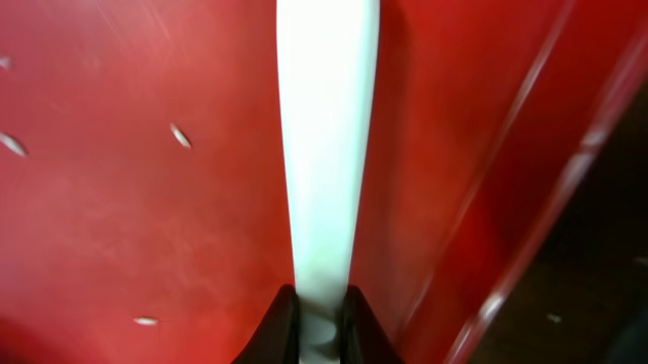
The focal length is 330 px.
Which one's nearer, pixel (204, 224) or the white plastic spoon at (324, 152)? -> The white plastic spoon at (324, 152)
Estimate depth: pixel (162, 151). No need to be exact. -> 0.10 m
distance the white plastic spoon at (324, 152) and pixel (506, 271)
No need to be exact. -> 0.08 m
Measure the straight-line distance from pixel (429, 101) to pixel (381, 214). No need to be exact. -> 0.04 m
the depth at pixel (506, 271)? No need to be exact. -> 0.11 m
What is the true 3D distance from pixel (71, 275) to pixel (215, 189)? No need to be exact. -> 0.07 m
